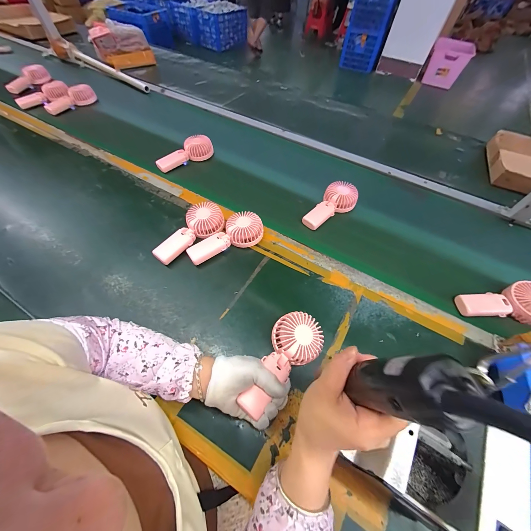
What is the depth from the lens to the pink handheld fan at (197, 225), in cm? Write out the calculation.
Opposite edges: (152, 253), (220, 209)
Physical size parallel to the image plane ≈ 19.0 cm
Apparent size = √((220 − 152)² + (253 − 209)²) = 81 px
Focal length ≈ 230 px
Distance from the camera = focal length × physical size / apparent size = 230 × 19.0 / 81 = 54.0 cm
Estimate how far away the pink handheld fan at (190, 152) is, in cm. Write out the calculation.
Opposite edges: (155, 162), (212, 144)
Physical size parallel to the image plane ≈ 19.0 cm
Apparent size = √((212 − 155)² + (162 − 144)²) = 60 px
Distance from the camera = focal length × physical size / apparent size = 230 × 19.0 / 60 = 72.8 cm
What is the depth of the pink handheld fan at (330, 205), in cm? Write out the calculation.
Opposite edges: (350, 183), (312, 230)
Physical size parallel to the image plane ≈ 16.3 cm
Apparent size = √((350 − 312)² + (230 − 183)²) = 60 px
Distance from the camera = focal length × physical size / apparent size = 230 × 16.3 / 60 = 62.5 cm
